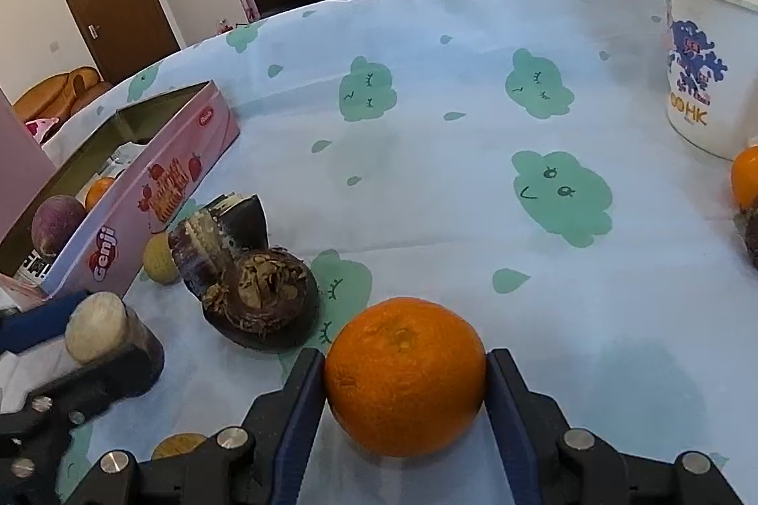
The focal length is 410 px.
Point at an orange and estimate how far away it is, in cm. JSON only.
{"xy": [406, 367], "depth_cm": 10.1}
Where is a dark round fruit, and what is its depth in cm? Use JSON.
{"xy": [264, 300], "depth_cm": 14.6}
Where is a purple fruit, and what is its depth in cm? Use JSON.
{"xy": [60, 216], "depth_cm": 20.8}
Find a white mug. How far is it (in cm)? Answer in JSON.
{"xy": [712, 64], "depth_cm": 14.7}
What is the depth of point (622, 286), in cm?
14.2
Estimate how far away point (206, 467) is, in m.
0.067
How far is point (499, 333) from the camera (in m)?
0.141
